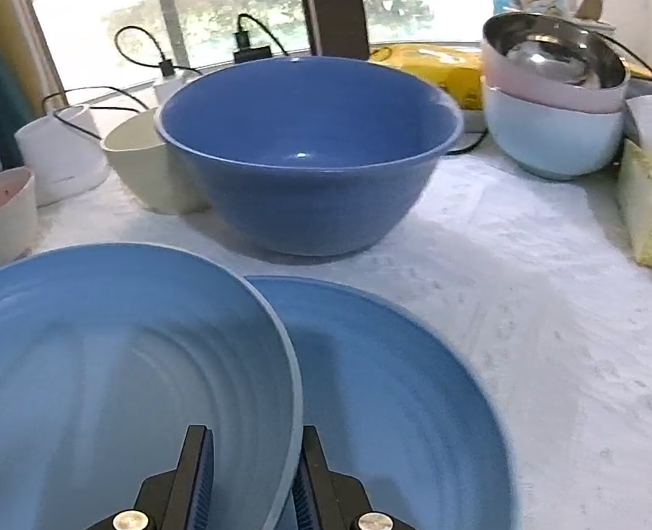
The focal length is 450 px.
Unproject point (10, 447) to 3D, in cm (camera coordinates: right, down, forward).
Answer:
(-11.4, 6.5, 12.2)

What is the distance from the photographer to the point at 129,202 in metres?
0.36

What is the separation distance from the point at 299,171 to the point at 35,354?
136mm

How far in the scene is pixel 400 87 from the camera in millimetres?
274

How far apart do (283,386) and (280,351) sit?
0.47 inches

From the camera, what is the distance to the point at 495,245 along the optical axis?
0.843 feet

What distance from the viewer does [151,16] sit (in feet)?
5.32

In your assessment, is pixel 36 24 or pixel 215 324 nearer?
pixel 215 324

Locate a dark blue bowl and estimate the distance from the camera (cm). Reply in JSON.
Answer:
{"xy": [306, 152], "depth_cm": 31.2}

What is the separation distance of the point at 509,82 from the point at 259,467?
285 millimetres

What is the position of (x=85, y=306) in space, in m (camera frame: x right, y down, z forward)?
(-0.105, 0.016, 0.174)

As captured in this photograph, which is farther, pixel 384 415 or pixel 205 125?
pixel 205 125

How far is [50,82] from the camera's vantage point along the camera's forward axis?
422mm

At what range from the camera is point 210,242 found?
0.951 feet

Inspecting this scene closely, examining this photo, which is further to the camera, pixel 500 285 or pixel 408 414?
pixel 500 285

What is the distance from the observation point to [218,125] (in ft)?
0.90

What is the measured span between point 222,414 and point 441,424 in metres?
0.08

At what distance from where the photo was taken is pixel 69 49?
1609 millimetres
